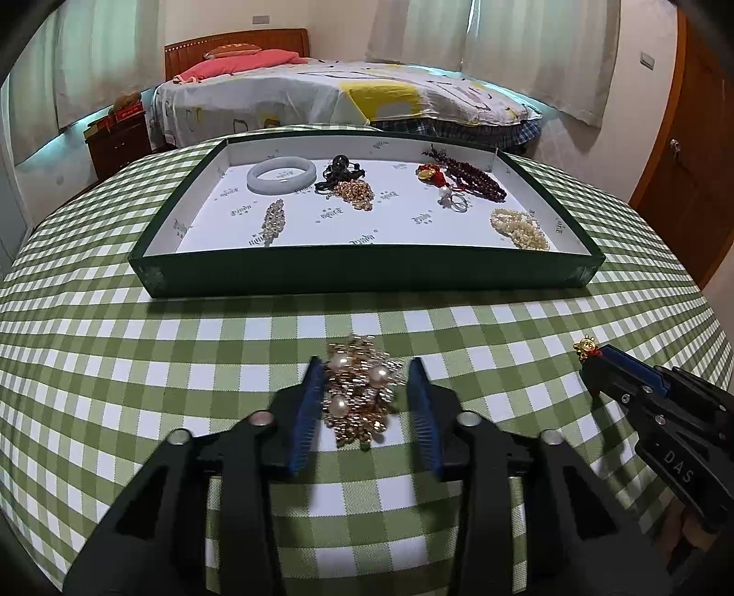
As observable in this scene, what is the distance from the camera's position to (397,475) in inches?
3.91

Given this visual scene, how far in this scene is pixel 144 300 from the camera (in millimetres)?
145

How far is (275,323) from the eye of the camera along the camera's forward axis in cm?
14.5

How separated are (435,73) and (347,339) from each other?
1.956 m

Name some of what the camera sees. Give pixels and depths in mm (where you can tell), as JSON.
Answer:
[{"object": "crystal clip", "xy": [273, 220], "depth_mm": 191}, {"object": "ring", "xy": [459, 202]}, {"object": "pale jade bangle", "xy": [281, 175]}, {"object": "green checked tablecloth", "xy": [138, 367], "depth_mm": 115}, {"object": "dark green tray", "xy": [367, 271], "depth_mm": 150}, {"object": "bed", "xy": [321, 96], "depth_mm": 426}]

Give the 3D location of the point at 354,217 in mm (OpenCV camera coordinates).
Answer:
(-9, -61, 213)

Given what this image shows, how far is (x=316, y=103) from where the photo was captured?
0.440m

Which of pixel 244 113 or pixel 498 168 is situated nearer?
pixel 498 168

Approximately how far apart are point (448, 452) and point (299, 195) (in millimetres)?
225

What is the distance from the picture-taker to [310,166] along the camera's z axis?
0.253 m

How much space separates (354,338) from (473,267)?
79mm

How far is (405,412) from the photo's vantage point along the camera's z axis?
0.119 m

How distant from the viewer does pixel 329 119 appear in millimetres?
440

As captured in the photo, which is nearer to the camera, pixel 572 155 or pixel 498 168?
pixel 498 168

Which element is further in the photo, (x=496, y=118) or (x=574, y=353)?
(x=496, y=118)

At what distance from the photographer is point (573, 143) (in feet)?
3.653

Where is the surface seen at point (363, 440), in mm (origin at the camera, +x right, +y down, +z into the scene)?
(-1, 61, 108)

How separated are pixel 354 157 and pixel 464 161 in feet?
0.443
